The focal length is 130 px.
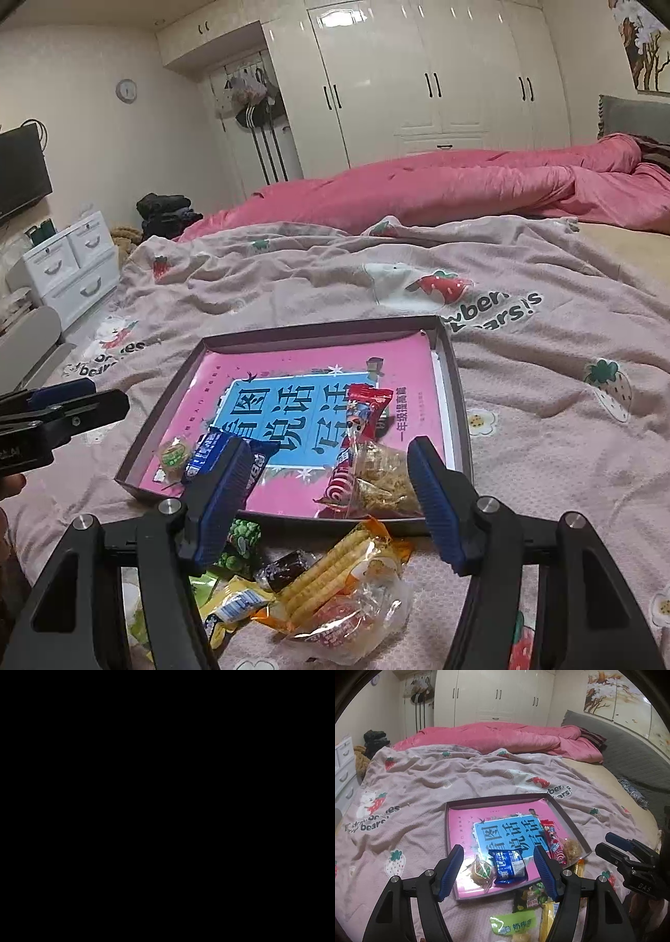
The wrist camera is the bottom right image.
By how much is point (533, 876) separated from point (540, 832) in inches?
4.60

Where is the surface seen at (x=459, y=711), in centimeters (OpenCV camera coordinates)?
(-74.5, -186.9, 174.8)

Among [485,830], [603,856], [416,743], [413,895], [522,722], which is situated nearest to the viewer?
[413,895]

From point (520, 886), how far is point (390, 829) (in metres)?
0.30

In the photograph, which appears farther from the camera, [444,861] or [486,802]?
[486,802]

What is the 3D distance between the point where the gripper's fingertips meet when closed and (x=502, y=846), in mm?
136

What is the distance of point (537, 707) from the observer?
1979 mm

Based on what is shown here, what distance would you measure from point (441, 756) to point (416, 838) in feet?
1.26

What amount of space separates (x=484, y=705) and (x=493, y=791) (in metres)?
2.41

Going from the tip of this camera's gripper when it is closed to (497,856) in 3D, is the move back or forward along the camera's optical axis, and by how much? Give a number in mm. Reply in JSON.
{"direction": "forward", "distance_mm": 90}

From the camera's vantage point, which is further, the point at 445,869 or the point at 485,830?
the point at 485,830

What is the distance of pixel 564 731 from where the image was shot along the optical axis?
3.804 ft

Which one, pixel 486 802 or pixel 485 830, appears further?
pixel 486 802

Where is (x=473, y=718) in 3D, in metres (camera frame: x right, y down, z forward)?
(-0.505, -1.798, 1.925)

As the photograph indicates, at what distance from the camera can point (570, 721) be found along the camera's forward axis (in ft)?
4.73

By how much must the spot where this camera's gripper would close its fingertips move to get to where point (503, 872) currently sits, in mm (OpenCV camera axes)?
(6, 62, 67)

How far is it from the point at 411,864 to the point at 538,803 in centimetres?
36.5

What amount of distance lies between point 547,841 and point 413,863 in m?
0.30

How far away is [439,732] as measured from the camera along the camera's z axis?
0.65 m

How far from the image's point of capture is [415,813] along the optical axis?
27.6 centimetres

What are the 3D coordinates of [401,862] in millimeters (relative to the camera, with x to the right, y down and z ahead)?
(-204, 101, 196)

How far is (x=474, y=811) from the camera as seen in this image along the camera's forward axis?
323 millimetres

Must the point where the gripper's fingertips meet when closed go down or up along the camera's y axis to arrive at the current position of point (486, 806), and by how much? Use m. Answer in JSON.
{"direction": "up", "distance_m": 0.053}

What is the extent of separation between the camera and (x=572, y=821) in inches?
11.95

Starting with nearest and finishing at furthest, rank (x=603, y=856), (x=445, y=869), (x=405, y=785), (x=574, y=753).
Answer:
(x=445, y=869) → (x=603, y=856) → (x=405, y=785) → (x=574, y=753)

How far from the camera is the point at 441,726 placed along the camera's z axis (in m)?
1.85

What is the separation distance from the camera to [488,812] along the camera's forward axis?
32.8cm
